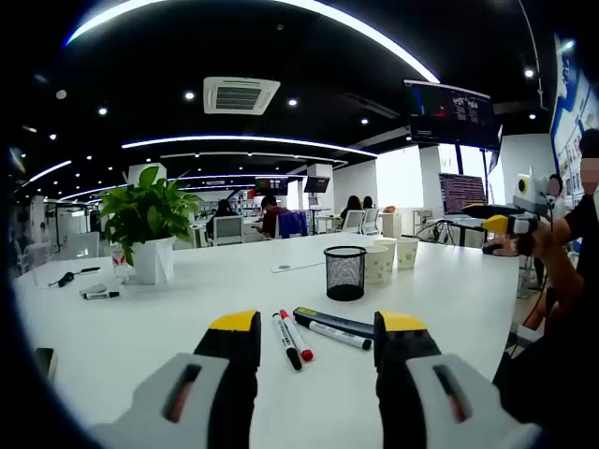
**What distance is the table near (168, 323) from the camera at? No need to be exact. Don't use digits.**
twenty-five centimetres

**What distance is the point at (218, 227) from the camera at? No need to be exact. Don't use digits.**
two hundred forty-six centimetres

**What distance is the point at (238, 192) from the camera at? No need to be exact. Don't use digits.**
five hundred forty-eight centimetres

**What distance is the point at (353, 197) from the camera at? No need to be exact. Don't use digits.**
three hundred thirty-eight centimetres

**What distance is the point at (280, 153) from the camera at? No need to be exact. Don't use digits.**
five hundred sixteen centimetres

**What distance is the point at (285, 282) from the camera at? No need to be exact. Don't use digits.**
forty-nine centimetres

